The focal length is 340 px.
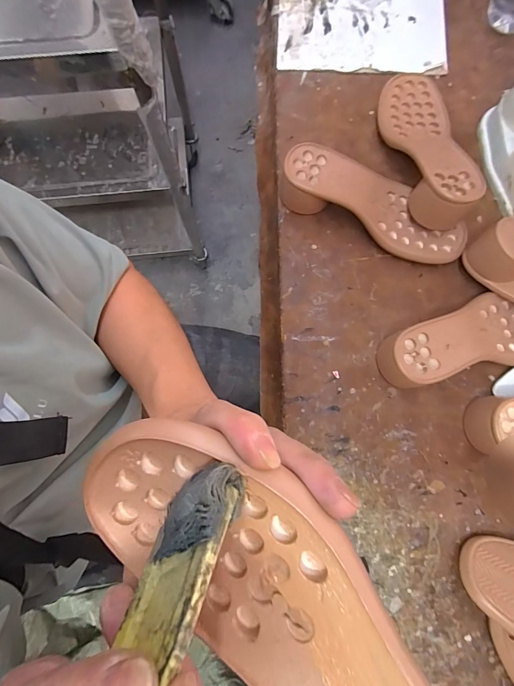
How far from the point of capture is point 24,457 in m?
0.208

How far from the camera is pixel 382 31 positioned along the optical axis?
480mm

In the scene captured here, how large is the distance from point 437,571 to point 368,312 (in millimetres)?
285

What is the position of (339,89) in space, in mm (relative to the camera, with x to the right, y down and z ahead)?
(112, -346, 461)

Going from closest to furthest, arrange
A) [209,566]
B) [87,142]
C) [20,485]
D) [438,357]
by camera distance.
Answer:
[209,566], [20,485], [438,357], [87,142]

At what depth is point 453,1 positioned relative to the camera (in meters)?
0.490

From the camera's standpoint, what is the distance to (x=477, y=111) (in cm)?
45.7

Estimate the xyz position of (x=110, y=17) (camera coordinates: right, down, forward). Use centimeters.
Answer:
(-17.1, -37.9, 39.4)

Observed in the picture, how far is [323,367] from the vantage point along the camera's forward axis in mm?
394

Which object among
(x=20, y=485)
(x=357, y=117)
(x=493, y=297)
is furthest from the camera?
(x=357, y=117)

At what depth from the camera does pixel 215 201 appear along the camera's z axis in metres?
1.178

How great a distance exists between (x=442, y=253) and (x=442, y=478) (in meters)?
0.258

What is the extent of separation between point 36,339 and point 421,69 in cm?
58.3

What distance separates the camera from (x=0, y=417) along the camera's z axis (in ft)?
0.662

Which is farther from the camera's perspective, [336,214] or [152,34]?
[152,34]

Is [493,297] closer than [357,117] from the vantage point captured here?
Yes

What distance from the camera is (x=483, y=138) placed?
44.4cm

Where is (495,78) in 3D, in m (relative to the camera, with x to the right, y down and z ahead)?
(0.333, -0.369, 0.472)

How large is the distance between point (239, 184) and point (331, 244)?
0.911 meters

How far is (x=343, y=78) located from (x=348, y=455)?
19.56 inches

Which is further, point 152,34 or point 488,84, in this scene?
point 152,34

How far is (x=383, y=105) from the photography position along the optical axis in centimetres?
44.6

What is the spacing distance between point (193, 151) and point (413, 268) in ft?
3.336
